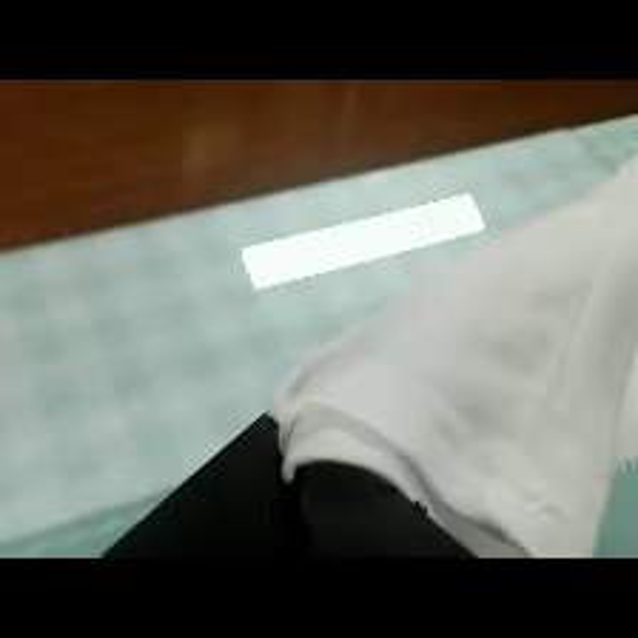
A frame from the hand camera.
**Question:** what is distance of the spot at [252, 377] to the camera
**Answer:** I'd estimate 0.751 m.

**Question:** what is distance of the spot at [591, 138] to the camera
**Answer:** I'd estimate 1.066 m.

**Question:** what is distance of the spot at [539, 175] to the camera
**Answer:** I'd estimate 1.002 m.

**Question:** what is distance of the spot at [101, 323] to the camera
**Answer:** I'd estimate 0.768 m.

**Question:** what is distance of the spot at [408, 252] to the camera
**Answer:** I'd estimate 0.884 m.

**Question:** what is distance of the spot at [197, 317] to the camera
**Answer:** I'd estimate 0.789 m.

